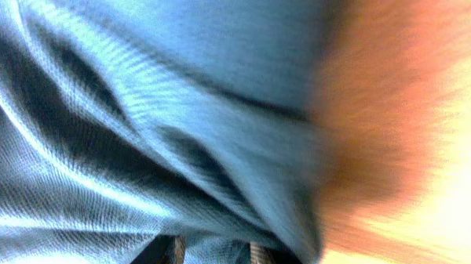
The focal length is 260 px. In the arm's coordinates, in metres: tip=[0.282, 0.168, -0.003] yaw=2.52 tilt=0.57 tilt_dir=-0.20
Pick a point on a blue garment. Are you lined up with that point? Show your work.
Blue garment: at (147, 132)
Going straight down, the gripper lands at: (225, 220)
Offset right in the picture ≈ -0.039 m
Offset up in the picture ≈ 0.026 m
Picture right, in the arm's axes = (cos(yaw), sin(yaw)) = (cos(2.52), sin(2.52)) = (-0.813, 0.582)
Picture up, in the arm's axes = (-sin(yaw), cos(yaw)) = (-0.582, -0.813)
Move = offset right · picture right + offset up · picture up = -0.039 · (-0.813, 0.582) + 0.026 · (-0.582, -0.813) = (0.017, -0.044) m
New position = tip + move = (0.282, 0.168) + (0.017, -0.044) = (0.299, 0.124) m
Distance to move = √(0.017² + (-0.044)²) = 0.047 m
Lined up (within 0.02 m)? 0.047 ≥ 0.02, so no
